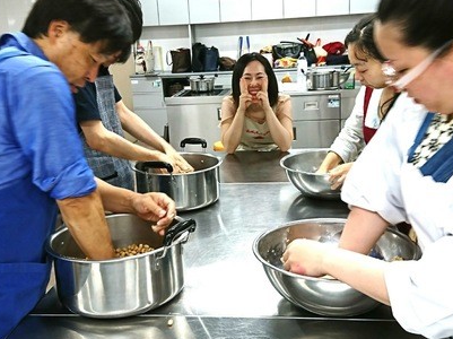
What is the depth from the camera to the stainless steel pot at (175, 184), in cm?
173.7
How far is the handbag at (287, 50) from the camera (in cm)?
601.2
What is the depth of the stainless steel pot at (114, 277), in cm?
109.3
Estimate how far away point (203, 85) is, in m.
5.180
